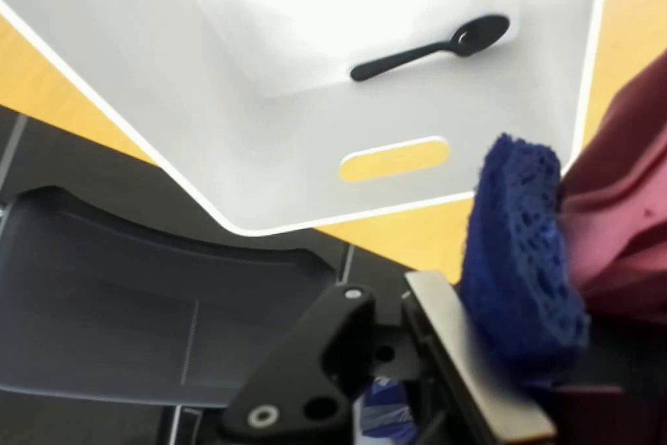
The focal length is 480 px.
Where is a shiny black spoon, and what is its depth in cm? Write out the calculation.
Location: (481, 32)
Edges: (361, 81), (509, 22)
Span in the image = √((509 − 361)² + (81 − 22)²) = 159 px
True span ≈ 15.4 cm
Depth = focal length × true span / span in the image = 480 × 15.4 / 159 = 46.5 cm
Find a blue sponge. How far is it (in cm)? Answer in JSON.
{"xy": [522, 302], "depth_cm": 9.5}
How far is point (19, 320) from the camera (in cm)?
69.2
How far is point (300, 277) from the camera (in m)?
0.906
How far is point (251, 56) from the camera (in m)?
0.461
